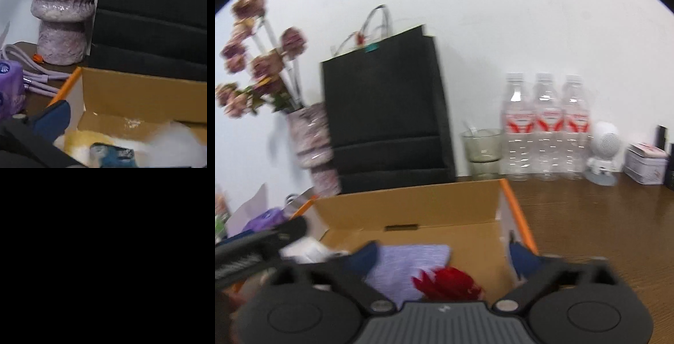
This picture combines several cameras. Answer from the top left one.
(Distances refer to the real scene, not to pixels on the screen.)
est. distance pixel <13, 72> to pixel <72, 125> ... 0.102 m
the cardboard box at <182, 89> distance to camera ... 0.312 m
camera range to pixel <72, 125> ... 0.300 m
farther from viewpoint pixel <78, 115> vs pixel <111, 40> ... pixel <111, 40>
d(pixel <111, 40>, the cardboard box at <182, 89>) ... 0.169 m
